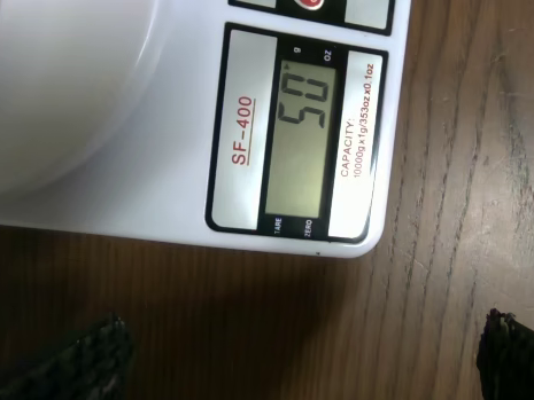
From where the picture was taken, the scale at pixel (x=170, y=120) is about 4.7 inches away.
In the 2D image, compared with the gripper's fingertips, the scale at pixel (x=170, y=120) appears higher.
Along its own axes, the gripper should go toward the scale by 1.7 inches left and 1.8 inches up.
